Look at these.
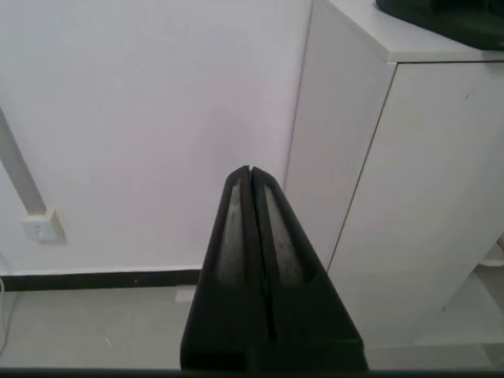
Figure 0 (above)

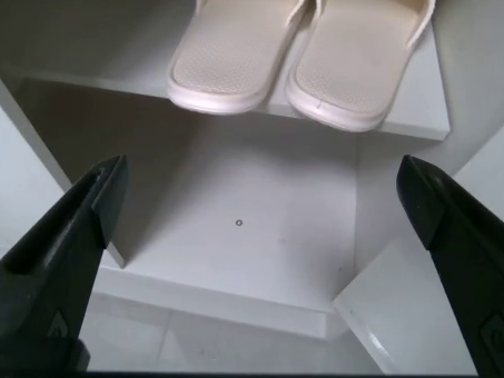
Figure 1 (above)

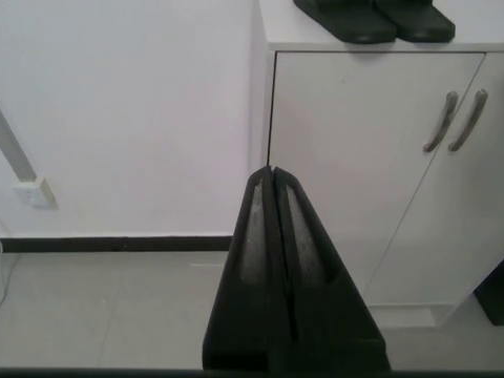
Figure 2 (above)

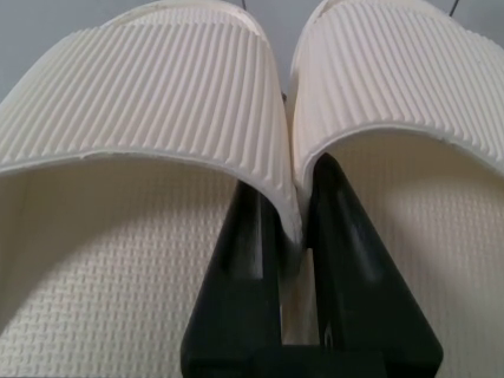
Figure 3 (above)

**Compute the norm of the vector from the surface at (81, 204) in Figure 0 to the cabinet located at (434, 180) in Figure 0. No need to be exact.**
75 centimeters

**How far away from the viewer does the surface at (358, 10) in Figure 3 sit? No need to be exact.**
15 centimeters

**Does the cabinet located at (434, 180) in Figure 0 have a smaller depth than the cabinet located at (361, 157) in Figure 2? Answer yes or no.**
Yes

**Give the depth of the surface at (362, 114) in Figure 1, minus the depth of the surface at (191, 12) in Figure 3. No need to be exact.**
6 centimeters

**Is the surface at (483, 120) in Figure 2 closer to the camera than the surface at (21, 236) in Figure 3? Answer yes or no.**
No

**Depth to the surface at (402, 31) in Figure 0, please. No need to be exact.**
41 centimeters

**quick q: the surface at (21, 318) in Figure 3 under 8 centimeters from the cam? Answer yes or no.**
No

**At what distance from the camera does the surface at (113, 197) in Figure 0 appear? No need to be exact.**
81 centimeters

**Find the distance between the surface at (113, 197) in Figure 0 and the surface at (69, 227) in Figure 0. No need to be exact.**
17 centimeters

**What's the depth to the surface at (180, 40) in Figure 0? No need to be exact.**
60 centimeters

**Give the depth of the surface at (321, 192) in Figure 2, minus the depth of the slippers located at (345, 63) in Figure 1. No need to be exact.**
35 centimeters

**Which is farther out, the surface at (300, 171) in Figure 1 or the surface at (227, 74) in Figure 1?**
The surface at (300, 171) in Figure 1

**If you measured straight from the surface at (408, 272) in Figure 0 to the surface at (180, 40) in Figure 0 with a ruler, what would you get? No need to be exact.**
58 centimeters

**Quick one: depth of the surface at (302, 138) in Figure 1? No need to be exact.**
51 centimeters

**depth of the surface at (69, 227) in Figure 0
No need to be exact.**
85 centimeters

